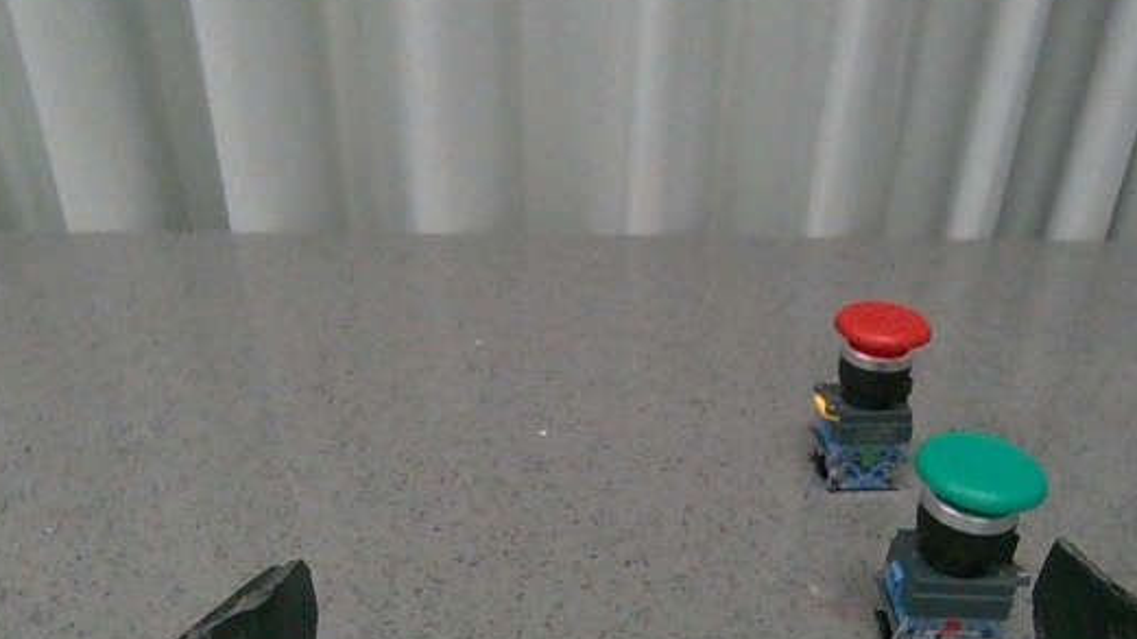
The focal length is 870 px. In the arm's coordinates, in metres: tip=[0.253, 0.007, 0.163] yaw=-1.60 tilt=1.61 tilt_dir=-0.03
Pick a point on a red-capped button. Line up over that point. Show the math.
Red-capped button: at (878, 330)
Going straight down, the gripper lands: below the image
Error right in the image ≈ 0.111 m
Error up in the image ≈ 0.237 m
Image right, in the arm's axes = (cos(yaw), sin(yaw)) = (cos(-1.60), sin(-1.60)) = (-0.029, -1.000)
Image up, in the arm's axes = (-sin(yaw), cos(yaw)) = (1.000, -0.029)
Move = error right * image right + error up * image up = 0.111 * (-0.029, -1.000) + 0.237 * (1.000, -0.029) = (0.234, -0.118) m
New position = tip + move = (0.253, 0.007) + (0.234, -0.118) = (0.487, -0.111) m
Distance to move = sqrt(0.234^2 + (-0.118)^2) = 0.262 m
Lined up before the move (within 0.02 m)? 0.262 >= 0.02, so no
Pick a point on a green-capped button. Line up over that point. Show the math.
Green-capped button: at (985, 474)
Going straight down, the gripper lands: below the image
Error right in the image ≈ 0.115 m
Error up in the image ≈ 0.140 m
Image right, in the arm's axes = (cos(yaw), sin(yaw)) = (cos(-1.60), sin(-1.60)) = (-0.029, -1.000)
Image up, in the arm's axes = (-sin(yaw), cos(yaw)) = (1.000, -0.029)
Move = error right * image right + error up * image up = 0.115 * (-0.029, -1.000) + 0.140 * (1.000, -0.029) = (0.137, -0.119) m
New position = tip + move = (0.253, 0.007) + (0.137, -0.119) = (0.390, -0.112) m
Distance to move = sqrt(0.137^2 + (-0.119)^2) = 0.181 m
Lined up before the move (within 0.02 m)? 0.181 >= 0.02, so no
